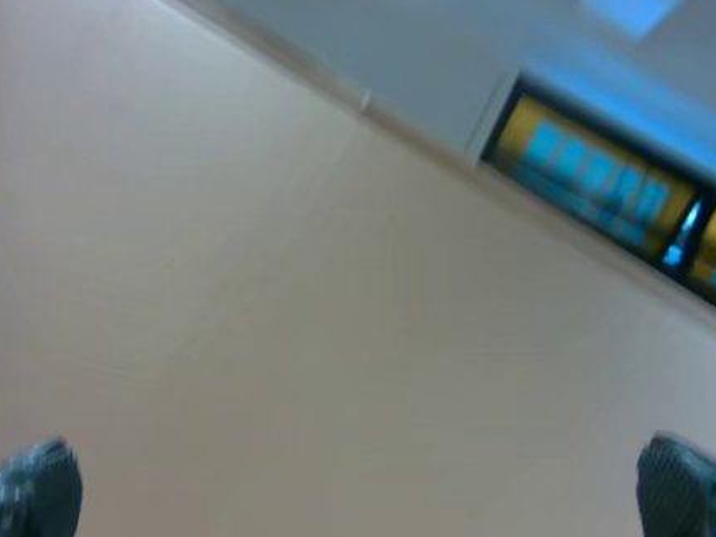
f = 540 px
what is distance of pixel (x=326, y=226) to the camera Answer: 704 millimetres
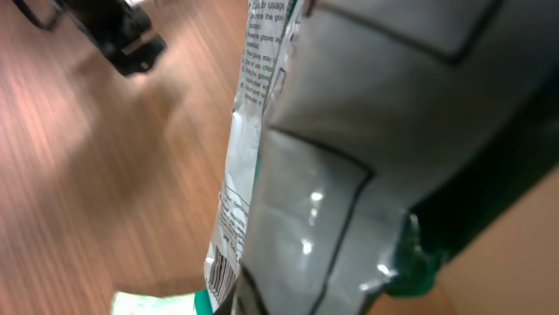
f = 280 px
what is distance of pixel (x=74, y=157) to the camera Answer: 381 millimetres
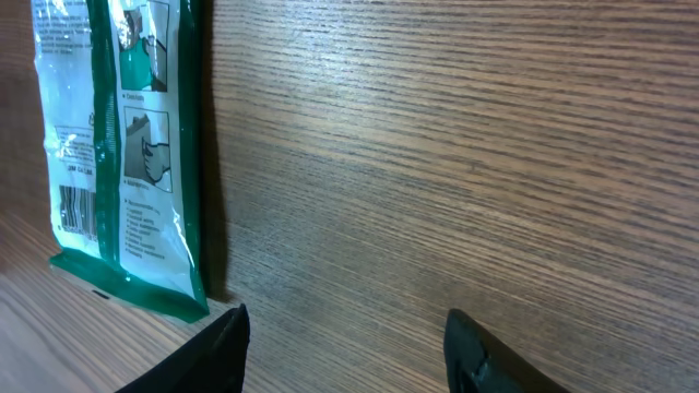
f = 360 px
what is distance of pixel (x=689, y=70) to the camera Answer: 93 millimetres
